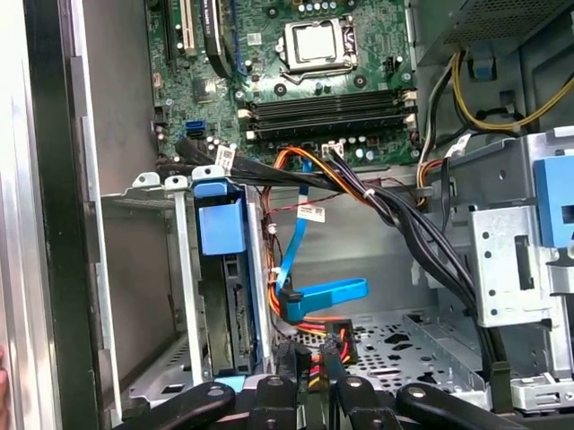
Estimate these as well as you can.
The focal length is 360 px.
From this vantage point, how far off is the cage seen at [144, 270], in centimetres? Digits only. 28.3
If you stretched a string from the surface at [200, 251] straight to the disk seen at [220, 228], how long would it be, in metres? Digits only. 0.017
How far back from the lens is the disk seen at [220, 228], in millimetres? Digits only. 190
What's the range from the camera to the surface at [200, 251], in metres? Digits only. 0.194
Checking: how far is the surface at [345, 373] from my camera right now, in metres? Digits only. 0.125
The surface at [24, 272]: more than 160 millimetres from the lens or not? Yes.
